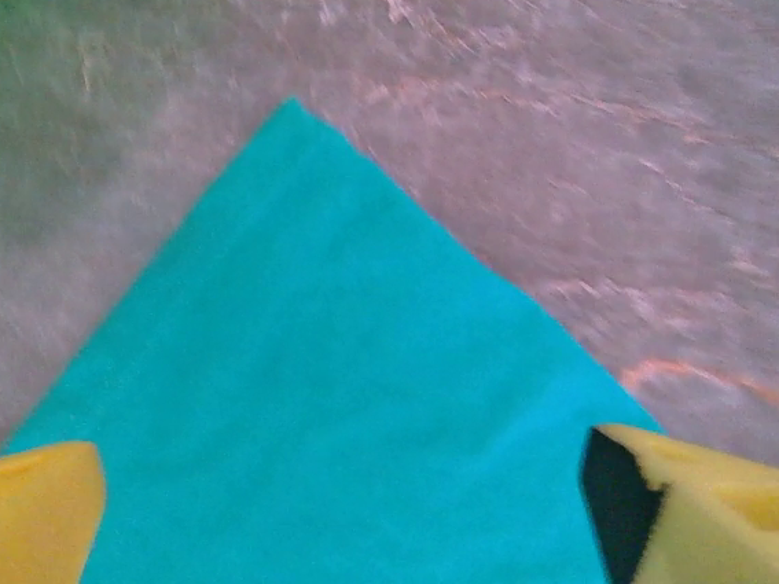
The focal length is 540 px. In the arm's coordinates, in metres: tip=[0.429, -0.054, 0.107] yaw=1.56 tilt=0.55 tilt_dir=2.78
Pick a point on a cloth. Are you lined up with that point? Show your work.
Cloth: at (316, 397)
Going straight down, the gripper lands at: (286, 374)
Error right in the image ~ 0.010 m
Error up in the image ~ -0.008 m
Image right, in the arm's axes = (cos(yaw), sin(yaw)) = (cos(1.56), sin(1.56)) = (0.011, 1.000)
Image up, in the arm's axes = (-sin(yaw), cos(yaw)) = (-1.000, 0.011)
Move = error right * image right + error up * image up = 0.010 * (0.011, 1.000) + (-0.008) * (-1.000, 0.011) = (0.008, 0.010) m
New position = tip + move = (0.429, -0.054) + (0.008, 0.010) = (0.437, -0.044) m
Length of the move = sqrt(0.008**2 + 0.010**2) = 0.013 m
Lined up (within 0.02 m)? 0.013 < 0.02, so yes
